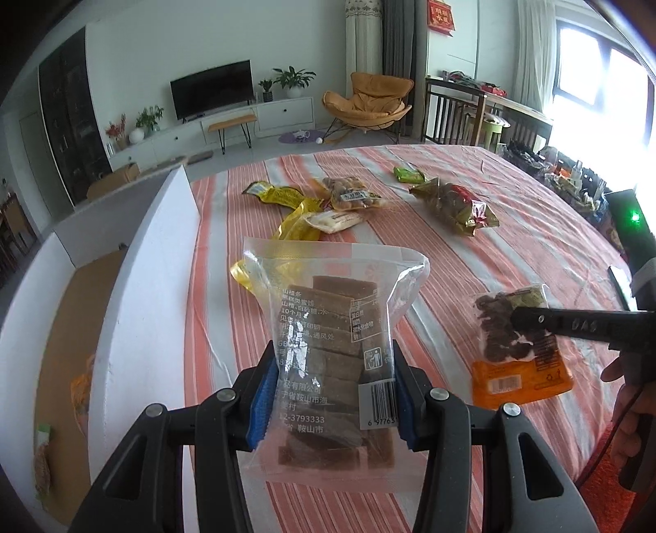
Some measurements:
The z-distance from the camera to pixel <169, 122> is 189.7 centimeters.
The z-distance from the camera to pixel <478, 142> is 159.4 centimeters.
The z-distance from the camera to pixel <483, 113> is 137.9 centimeters.
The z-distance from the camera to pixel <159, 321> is 17.8 centimeters.
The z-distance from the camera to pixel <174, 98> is 171.4 centimeters.
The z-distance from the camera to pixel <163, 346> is 17.3 centimeters.
